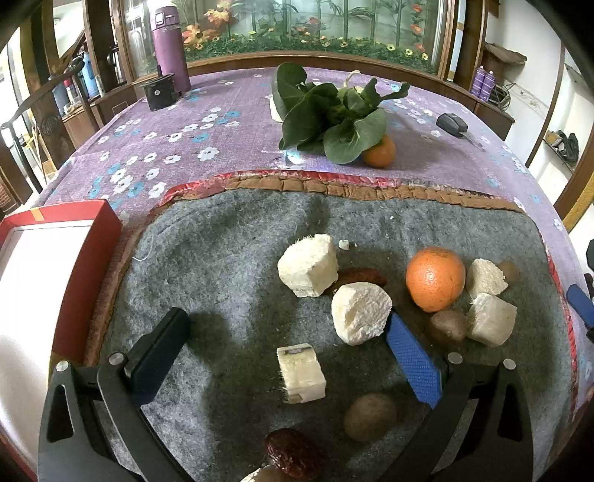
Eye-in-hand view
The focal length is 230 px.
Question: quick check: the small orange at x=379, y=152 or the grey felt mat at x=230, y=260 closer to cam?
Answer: The grey felt mat

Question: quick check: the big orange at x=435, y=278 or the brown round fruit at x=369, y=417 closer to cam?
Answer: The brown round fruit

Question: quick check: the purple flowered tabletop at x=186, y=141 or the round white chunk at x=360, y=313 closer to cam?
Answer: The round white chunk

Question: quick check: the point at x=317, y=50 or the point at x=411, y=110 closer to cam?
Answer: The point at x=411, y=110

